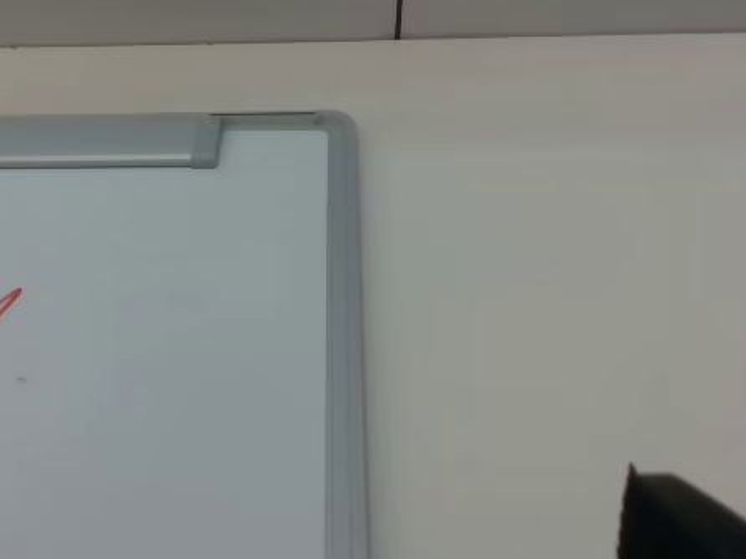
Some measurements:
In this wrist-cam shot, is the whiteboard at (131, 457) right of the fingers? nope
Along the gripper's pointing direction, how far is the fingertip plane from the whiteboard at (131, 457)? about 264 mm
